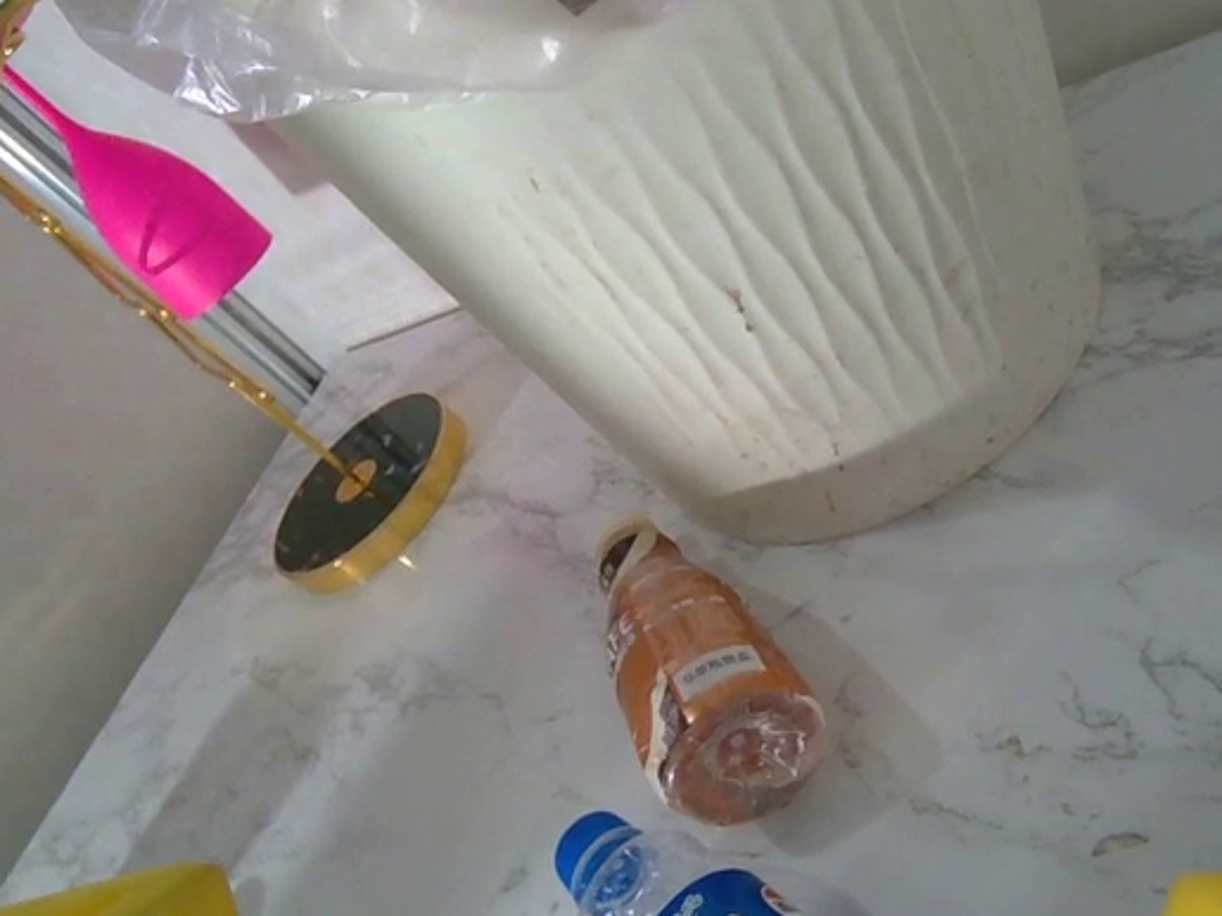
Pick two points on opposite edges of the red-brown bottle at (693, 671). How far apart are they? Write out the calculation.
Real size ≈ 5.3 cm
Edges: (626, 718), (759, 626)
Apparent size = √((759 - 626)² + (718 - 626)²) = 162 px
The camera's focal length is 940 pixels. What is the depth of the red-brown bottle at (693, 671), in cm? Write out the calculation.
Distance from the camera = focal length · real size / apparent size = 940 · 5.3 / 162 = 30.8 cm
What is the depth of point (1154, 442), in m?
0.32
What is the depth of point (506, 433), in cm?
58.5
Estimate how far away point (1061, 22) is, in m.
0.46
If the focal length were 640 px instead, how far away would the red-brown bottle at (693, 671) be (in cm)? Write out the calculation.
Distance from the camera = focal length · real size / apparent size = 640 · 5.3 / 162 = 20.9 cm
